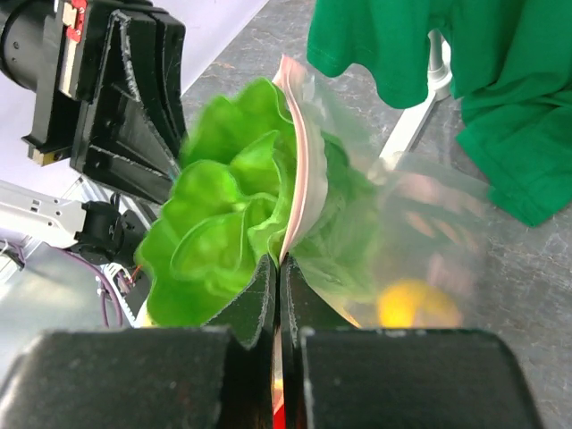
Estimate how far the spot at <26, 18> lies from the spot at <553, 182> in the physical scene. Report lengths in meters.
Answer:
0.503 m.
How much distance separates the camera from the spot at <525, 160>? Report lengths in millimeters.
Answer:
415 mm.
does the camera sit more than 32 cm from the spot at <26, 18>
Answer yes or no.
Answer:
No.
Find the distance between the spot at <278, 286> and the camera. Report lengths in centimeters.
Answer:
11.2 cm.
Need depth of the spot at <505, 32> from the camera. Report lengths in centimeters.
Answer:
32.0 cm.
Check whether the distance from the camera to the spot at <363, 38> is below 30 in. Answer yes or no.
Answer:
Yes.
